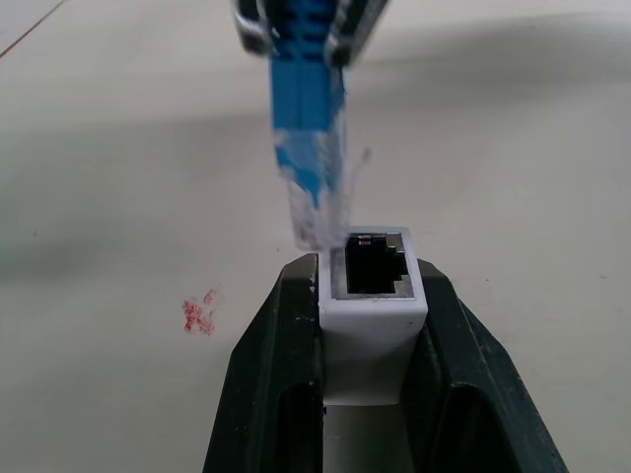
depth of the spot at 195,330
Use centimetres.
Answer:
Maybe 10.7 centimetres.
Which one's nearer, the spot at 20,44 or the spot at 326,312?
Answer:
The spot at 326,312 is closer to the camera.
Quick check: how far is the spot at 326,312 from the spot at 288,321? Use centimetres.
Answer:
It comes to 0.7 centimetres.
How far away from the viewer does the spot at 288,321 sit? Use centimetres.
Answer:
Somewhere near 6.6 centimetres.
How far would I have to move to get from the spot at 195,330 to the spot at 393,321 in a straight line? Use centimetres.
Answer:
I get 6.2 centimetres.
